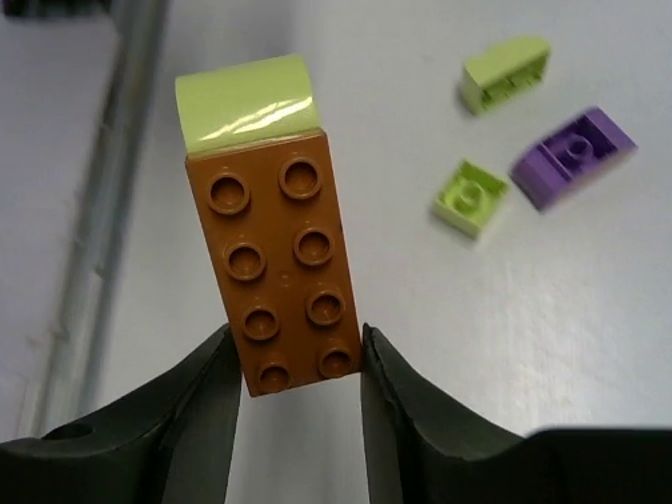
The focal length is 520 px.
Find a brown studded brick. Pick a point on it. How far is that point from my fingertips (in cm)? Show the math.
Where the fingertips would meet: at (302, 339), depth ≈ 14.9 cm
Brown studded brick: at (280, 262), depth ≈ 12.5 cm
Ahead = object depth - fingertip depth = 12.5 - 14.9 = -2.4 cm
Right of the fingertips ≈ -0.4 cm
Down from the fingertips ≈ -2.1 cm
Straight-line distance = √(ahead² + right² + down²) = √((-2.4)² + (-0.4)² + (-2.1)²) = 3.2 cm
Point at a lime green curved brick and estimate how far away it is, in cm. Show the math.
Position in the image: (246, 104)
Opposite edges: (180, 118), (312, 92)
Apparent size = √((312 - 180)² + (118 - 92)²) = 135 px
Real size ≈ 3.1 cm
Distance from the camera = focal length · real size / apparent size = 520 · 3.1 / 135 = 11.9 cm
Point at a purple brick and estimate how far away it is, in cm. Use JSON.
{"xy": [574, 155], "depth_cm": 29.1}
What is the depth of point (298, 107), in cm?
12.2
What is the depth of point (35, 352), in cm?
34.7
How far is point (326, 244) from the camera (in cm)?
12.6
